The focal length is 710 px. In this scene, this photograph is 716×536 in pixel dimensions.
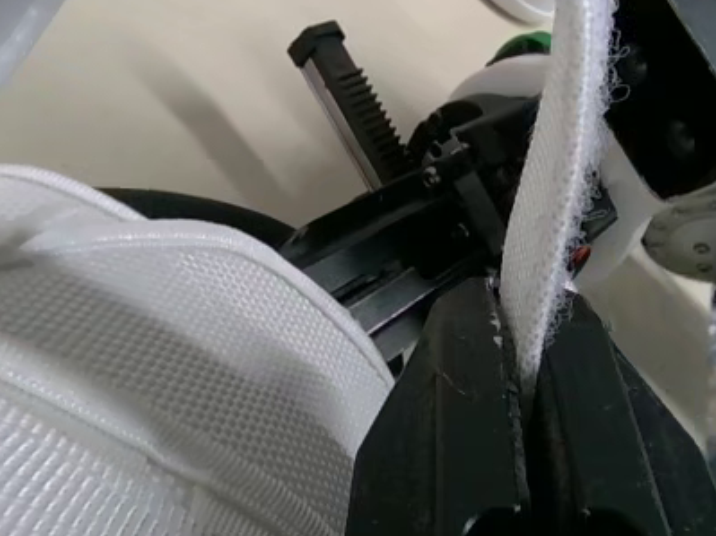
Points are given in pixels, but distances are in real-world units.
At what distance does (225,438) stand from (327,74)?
11.6 centimetres

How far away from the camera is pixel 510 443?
0.203 feet

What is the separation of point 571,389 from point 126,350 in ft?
0.187

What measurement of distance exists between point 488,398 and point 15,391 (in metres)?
0.052

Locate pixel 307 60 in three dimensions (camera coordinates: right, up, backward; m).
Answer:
(-0.013, 0.055, -0.189)

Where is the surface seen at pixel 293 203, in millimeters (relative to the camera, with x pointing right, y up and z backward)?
(-18, 19, -211)

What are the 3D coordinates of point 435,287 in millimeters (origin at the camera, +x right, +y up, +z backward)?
(17, -4, -151)

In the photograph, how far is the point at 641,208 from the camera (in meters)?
0.161

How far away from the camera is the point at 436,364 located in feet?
0.235

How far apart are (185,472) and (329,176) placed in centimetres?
14.7

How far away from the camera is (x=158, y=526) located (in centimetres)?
8.2

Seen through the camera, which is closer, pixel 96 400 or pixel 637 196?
pixel 96 400

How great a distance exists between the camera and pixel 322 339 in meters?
0.117

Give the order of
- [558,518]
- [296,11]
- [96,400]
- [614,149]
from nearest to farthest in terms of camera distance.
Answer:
[558,518] < [96,400] < [614,149] < [296,11]

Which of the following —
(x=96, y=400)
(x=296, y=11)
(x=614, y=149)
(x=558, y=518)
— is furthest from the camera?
(x=296, y=11)

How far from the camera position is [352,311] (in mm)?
141

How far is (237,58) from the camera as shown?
0.229 m

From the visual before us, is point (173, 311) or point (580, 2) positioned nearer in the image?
point (580, 2)

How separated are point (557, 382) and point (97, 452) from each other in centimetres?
5.2

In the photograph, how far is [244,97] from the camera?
0.731 feet

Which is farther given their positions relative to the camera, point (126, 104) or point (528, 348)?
point (126, 104)

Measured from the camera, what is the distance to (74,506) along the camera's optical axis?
7.8cm
